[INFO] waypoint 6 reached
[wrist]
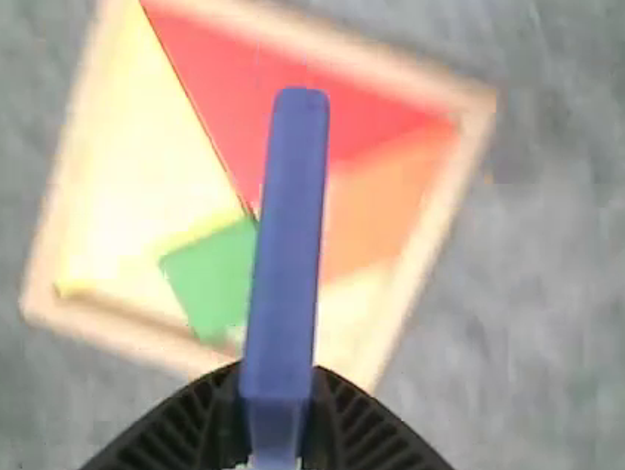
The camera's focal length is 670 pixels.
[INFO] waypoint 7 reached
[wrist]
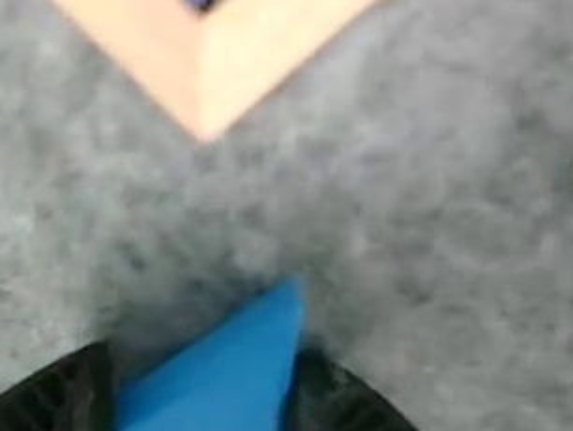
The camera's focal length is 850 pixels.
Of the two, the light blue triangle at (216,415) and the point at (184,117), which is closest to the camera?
The point at (184,117).

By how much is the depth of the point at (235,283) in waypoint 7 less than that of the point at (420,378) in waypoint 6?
130 millimeters.

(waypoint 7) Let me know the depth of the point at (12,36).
95 millimeters.

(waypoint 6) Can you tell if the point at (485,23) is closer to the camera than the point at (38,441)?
Yes.

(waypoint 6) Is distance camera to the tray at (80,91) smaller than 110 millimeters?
No.

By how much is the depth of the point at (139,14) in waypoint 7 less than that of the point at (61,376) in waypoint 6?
161 millimeters.

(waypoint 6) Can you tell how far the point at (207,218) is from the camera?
226 millimeters.

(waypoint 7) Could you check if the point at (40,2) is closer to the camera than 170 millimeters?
Yes.

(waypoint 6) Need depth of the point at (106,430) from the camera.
253 millimeters.

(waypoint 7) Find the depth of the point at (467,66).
102 millimeters.

